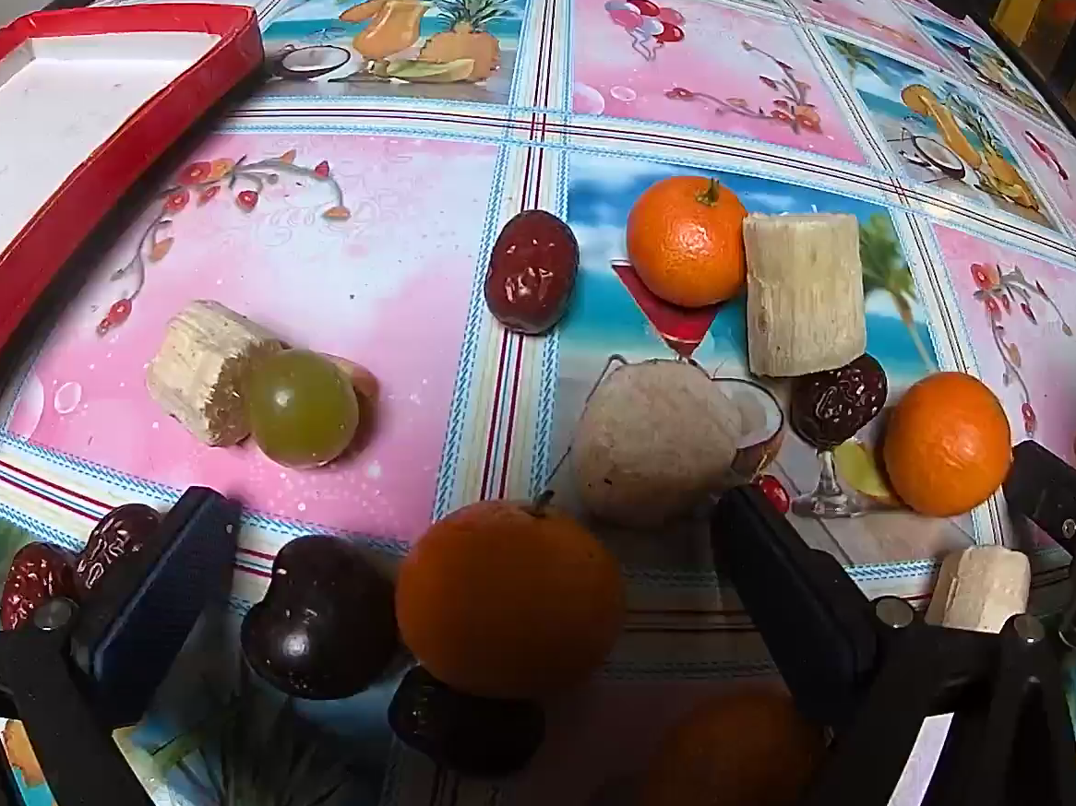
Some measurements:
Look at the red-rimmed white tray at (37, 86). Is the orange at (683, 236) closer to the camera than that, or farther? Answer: closer
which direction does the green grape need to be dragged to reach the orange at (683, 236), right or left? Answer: right
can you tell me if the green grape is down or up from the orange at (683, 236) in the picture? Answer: down
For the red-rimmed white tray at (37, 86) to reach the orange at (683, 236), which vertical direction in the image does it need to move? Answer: down
